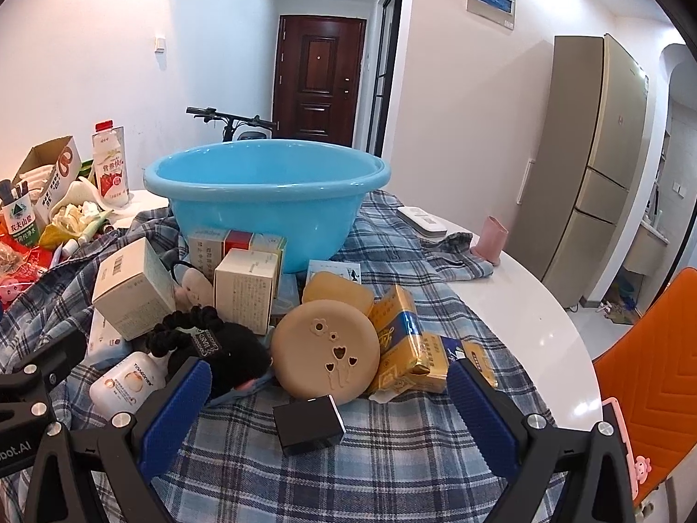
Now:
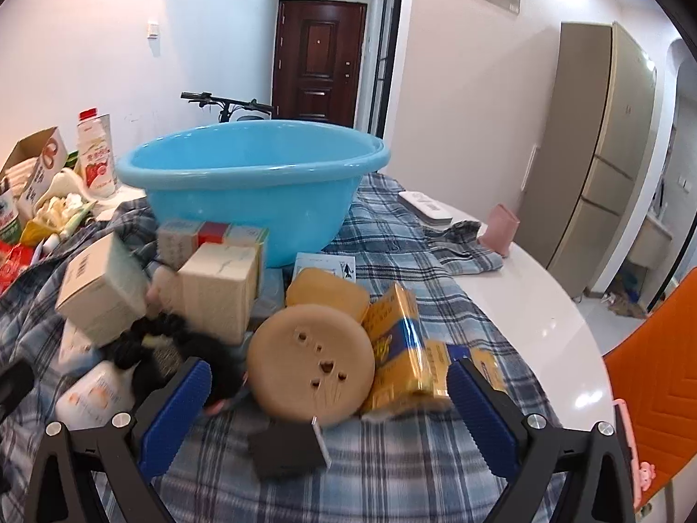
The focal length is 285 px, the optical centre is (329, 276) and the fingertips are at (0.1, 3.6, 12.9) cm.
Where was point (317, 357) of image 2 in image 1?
[332, 344]
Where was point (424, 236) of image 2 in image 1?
[421, 246]
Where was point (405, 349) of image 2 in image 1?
[405, 336]
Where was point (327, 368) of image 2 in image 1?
[340, 354]
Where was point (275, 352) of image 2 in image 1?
[295, 340]
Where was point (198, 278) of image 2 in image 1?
[233, 276]
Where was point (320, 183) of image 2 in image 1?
[328, 200]
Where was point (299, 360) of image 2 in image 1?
[316, 346]
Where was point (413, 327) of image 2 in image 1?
[411, 318]
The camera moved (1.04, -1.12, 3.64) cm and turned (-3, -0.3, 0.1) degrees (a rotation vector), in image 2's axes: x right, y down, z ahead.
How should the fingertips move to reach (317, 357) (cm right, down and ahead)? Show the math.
In image 1: (332, 344)
Lens distortion: small
Without the rotation = (332, 344) rotated by (3, 0.3, -0.1) degrees = (334, 328)
Shift in y = 328 - 357 = -29 px
Pixels from centre = 328 - 276 = 52 px
Depth = (focal length * move down - pixels from centre * move ahead) / shift = (285 * (-1.12) - 52 * 3.64) / (-29) = (-319.2 - 189.28) / (-29) = -508.48 / (-29) = 17.5 cm
Right of the camera = (x - centre x) * depth / focal length = (317 - 329) * 17.5 / 285 = -0.7 cm
Down from the camera = (y - centre y) * depth / focal length = (357 - 276) * 17.5 / 285 = 5.0 cm
Offset = (right, down, depth) - fingertips = (-0.7, 5.0, 17.5) - (0.1, 3.6, 12.9) = (-0.8, 1.4, 4.6) cm
Would closing now pinch that exact spot? no
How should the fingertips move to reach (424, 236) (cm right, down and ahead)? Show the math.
In image 1: (421, 246)
Lens distortion: small
Without the rotation = (421, 246) rotated by (3, 0.3, -0.1) degrees = (423, 231)
Shift in y = 231 - 236 = -5 px, too small to triangulate
Estimated depth ~ 35.3 cm
Right of the camera ~ 12.3 cm
Down from the camera ~ -5.3 cm
Offset = (right, down, depth) - fingertips = (12.3, -5.3, 35.3) - (0.1, 3.6, 12.9) = (12.2, -8.9, 22.4) cm
Would closing now pinch that exact spot? no
